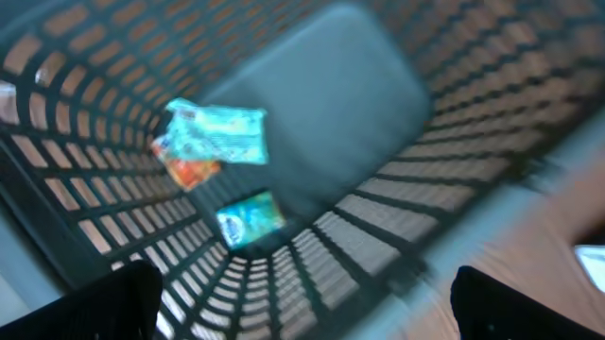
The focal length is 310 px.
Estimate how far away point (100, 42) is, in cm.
23.7
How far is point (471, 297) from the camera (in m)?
0.085
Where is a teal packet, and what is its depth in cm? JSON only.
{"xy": [250, 218], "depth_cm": 38.2}
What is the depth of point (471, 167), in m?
0.247
